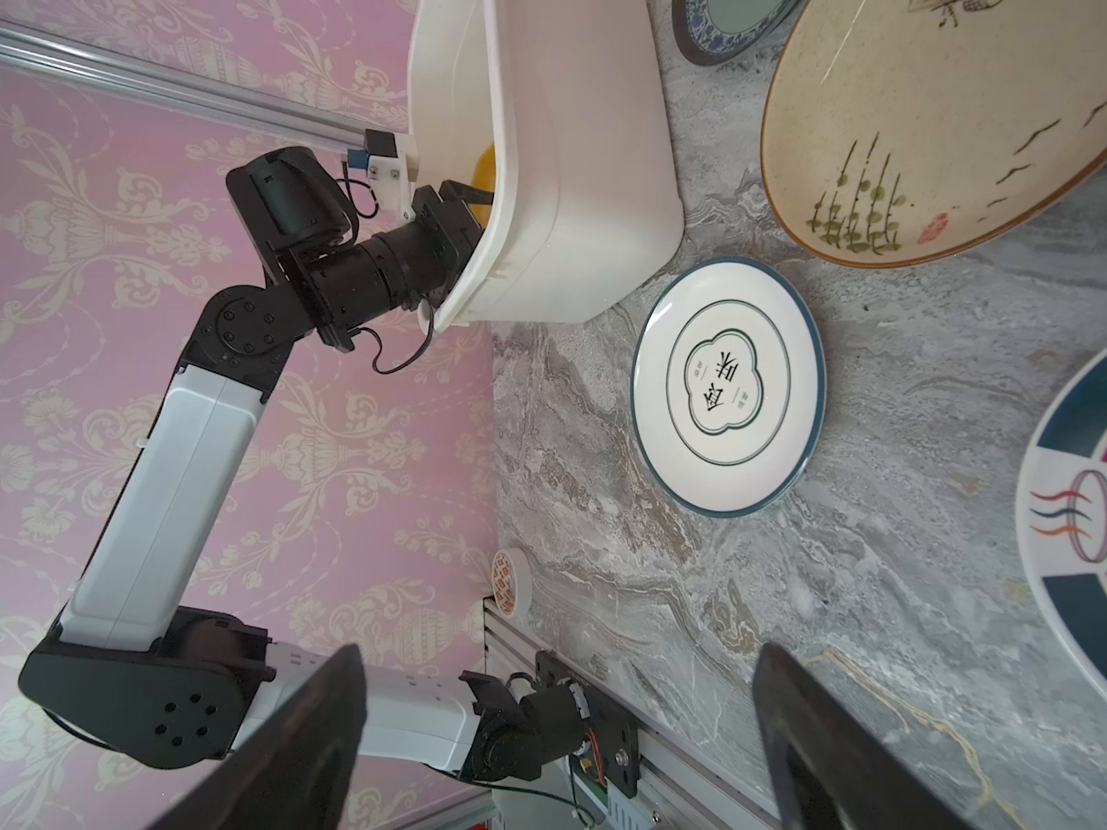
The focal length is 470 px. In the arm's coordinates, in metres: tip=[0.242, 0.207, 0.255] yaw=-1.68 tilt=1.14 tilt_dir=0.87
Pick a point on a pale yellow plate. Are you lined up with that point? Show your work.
Pale yellow plate: pixel (941, 111)
Going straight down, the gripper lands at: (1013, 551)
Offset right in the picture ~ -0.018 m
Offset up in the picture ~ 0.202 m
Picture right, in the arm's axes = (cos(yaw), sin(yaw)) = (cos(-1.68), sin(-1.68)) = (-0.109, -0.994)
Picture up, in the arm's axes = (-sin(yaw), cos(yaw)) = (0.994, -0.109)
Move = offset right * picture right + offset up * picture up = -0.018 * (-0.109, -0.994) + 0.202 * (0.994, -0.109) = (0.203, -0.004) m
Target = tip + move = (0.242, 0.207) + (0.203, -0.004) = (0.445, 0.203) m
Length of the move = sqrt(0.203**2 + (-0.004)**2) = 0.203 m
Lined up (within 0.02 m)? 0.203 >= 0.02, so no
